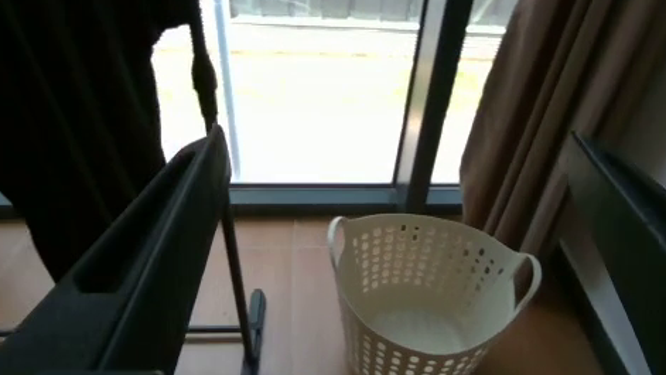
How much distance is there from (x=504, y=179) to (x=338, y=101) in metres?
0.563

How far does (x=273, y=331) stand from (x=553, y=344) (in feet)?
2.444

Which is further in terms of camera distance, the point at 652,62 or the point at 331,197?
the point at 331,197

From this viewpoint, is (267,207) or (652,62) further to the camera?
(267,207)

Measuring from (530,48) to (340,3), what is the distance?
1.701ft

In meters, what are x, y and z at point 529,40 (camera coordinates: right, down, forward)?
(0.465, -0.348, 1.047)

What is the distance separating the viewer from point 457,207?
5.279ft

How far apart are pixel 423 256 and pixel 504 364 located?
0.335 m

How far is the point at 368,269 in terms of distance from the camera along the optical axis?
118.6 cm

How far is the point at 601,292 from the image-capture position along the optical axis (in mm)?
1212

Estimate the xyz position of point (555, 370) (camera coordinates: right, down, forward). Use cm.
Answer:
(56.7, 46.8, 115.3)

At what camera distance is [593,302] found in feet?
4.043

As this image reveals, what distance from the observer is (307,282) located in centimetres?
130.9

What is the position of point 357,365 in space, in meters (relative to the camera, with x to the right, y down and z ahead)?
(0.054, 0.402, 1.044)

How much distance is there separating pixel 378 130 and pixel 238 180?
50.2 cm

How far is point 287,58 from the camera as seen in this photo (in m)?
1.361

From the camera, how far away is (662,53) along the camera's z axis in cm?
99.5

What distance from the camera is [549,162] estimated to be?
3.896ft

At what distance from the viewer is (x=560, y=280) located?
53.72 inches

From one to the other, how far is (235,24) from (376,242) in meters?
0.717
